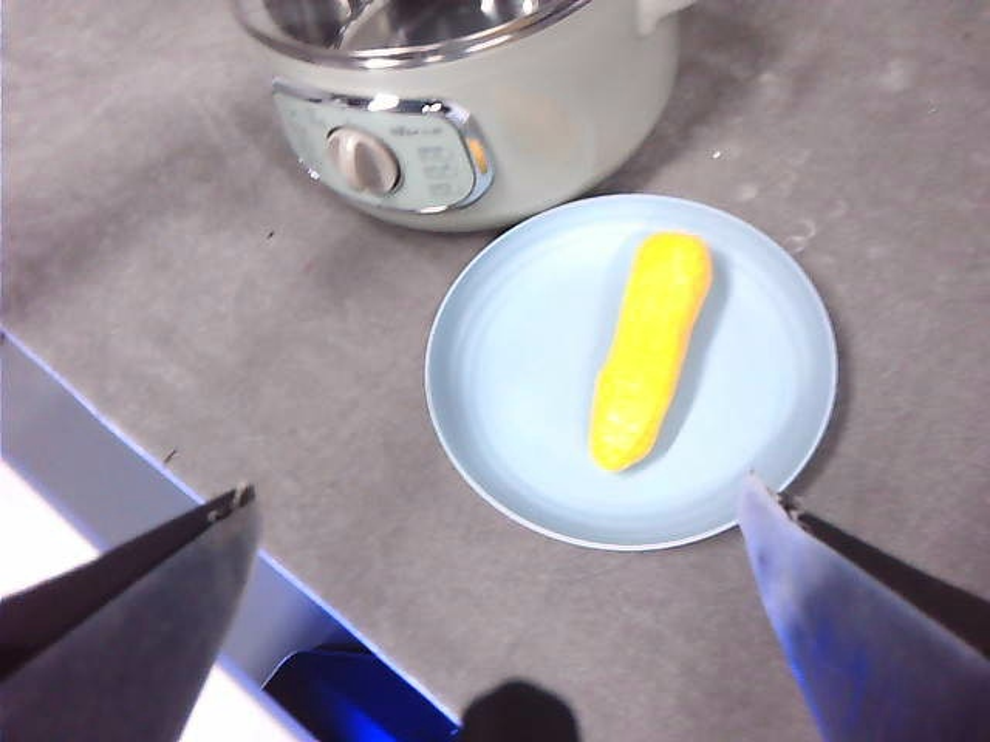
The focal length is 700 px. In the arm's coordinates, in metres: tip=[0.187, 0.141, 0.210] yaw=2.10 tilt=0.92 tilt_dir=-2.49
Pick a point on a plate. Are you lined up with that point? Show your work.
Plate: at (511, 371)
Where the gripper would land if lowered straight down: (571, 665)
Gap right in the picture: about -0.026 m
Gap up in the picture: about 0.144 m
Picture right, in the arm's axes = (cos(yaw), sin(yaw)) = (cos(2.10), sin(2.10)) = (-0.505, 0.863)
Picture up, in the arm's axes = (-sin(yaw), cos(yaw)) = (-0.863, -0.505)
Move = gap right * picture right + gap up * picture up = -0.026 * (-0.505, 0.863) + 0.144 * (-0.863, -0.505) = (-0.111, -0.095) m
Goal = tip + move = (0.187, 0.141) + (-0.111, -0.095) = (0.076, 0.046) m
Length of the move = sqrt((-0.111)^2 + (-0.095)^2) = 0.146 m
Lined up (within 0.02 m)? 0.146 >= 0.02, so no
